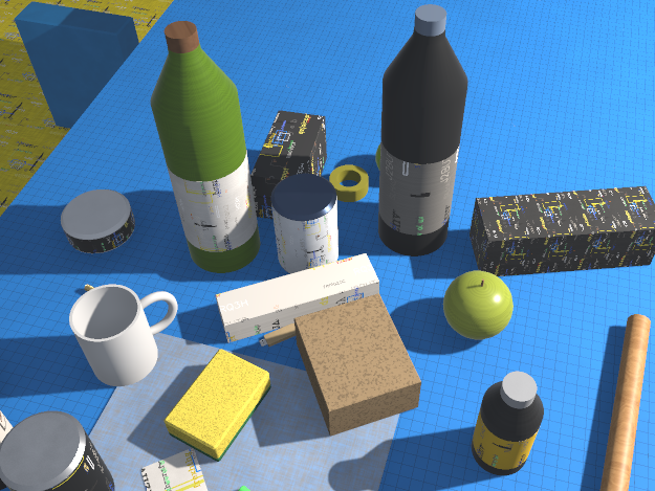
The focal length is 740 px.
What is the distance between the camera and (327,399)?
723 millimetres

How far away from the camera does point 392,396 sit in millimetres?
735

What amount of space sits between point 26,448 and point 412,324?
41.6cm

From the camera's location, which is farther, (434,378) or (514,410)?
(434,378)

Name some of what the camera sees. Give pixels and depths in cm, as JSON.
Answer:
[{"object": "sponge", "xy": [218, 404], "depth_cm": 74.9}, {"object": "bottle", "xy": [420, 137], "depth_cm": 76.2}, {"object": "mug", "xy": [111, 318], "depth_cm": 81.9}, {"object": "can", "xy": [97, 221], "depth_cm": 91.4}]

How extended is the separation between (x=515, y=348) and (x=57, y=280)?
0.55 metres

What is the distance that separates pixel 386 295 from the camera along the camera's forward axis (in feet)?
2.86

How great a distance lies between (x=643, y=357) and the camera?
30.70 inches

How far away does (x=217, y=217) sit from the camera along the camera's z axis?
82.6 cm

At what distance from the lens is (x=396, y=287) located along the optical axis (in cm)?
87.8

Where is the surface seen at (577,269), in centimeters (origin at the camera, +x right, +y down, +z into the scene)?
(30.1, 2.9, 88.3)

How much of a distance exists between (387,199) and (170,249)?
0.918ft

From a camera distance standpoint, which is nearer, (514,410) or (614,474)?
(514,410)

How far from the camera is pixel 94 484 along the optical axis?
67.0 cm

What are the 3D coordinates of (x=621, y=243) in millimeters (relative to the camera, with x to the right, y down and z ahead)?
(342, -2, 851)

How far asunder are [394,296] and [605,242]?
25.1 cm

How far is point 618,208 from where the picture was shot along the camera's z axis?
2.811 feet

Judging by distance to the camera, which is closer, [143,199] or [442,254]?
[442,254]
